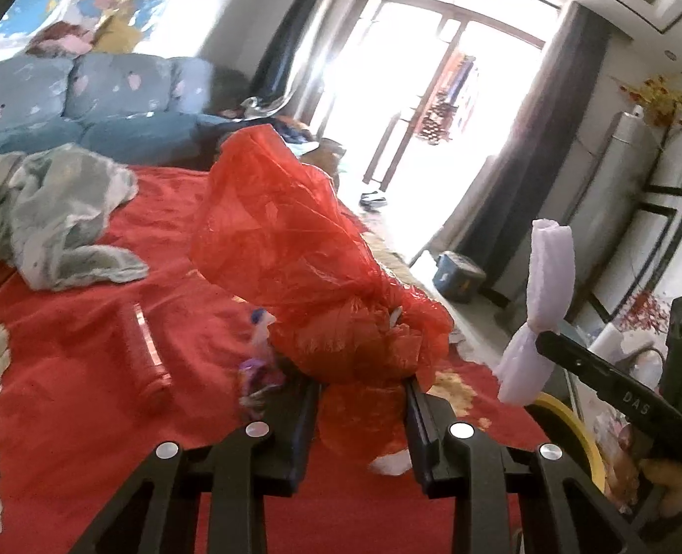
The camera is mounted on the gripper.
Question: Depth to the spot at (492, 304), please.
A: 2.11 m
B: 1.26 m
Answer: A

Question: Which has more distance from the camera: the spot at (314, 76) or the spot at (520, 418)?
A: the spot at (520, 418)
B: the spot at (314, 76)
Answer: B

Question: Is the distance from the camera to the spot at (368, 154) greater than the distance to the spot at (211, 237)?
A: No
B: Yes
Answer: B

Question: camera to the spot at (341, 108) distance pls
A: 9.57 m
B: 2.54 m
C: 4.93 m
Answer: B

